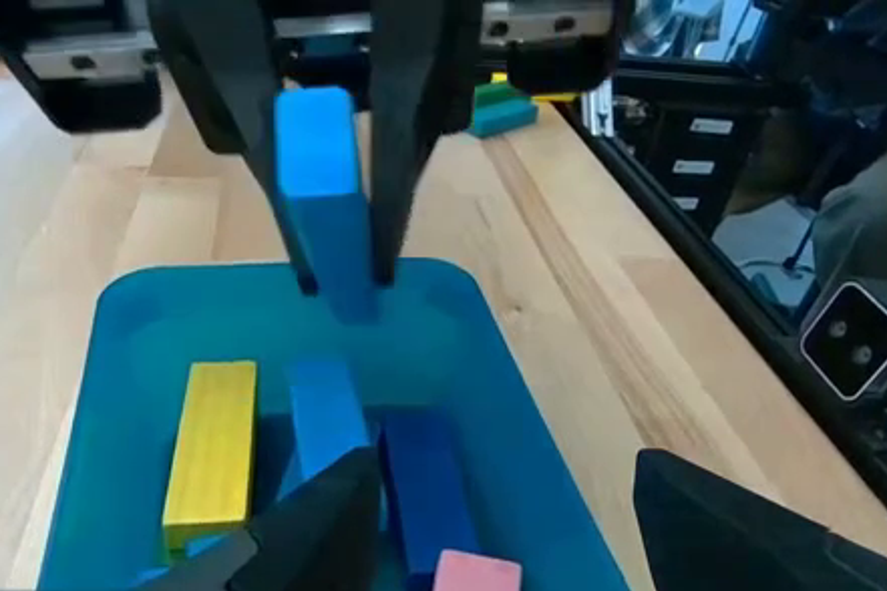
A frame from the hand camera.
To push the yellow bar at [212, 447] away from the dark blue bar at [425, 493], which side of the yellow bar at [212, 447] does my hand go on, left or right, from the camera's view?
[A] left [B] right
B

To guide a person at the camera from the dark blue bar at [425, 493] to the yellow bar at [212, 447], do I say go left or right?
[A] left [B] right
A

